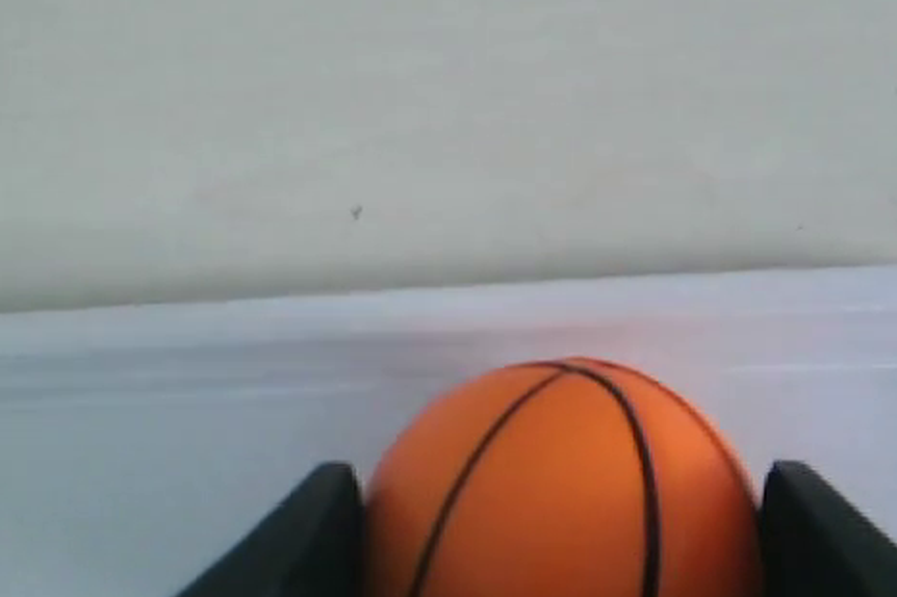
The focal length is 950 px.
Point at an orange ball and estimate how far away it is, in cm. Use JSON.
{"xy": [563, 567], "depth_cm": 9.7}
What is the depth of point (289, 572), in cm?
8.8
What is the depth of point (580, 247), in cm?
15.8
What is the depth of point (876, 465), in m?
0.154
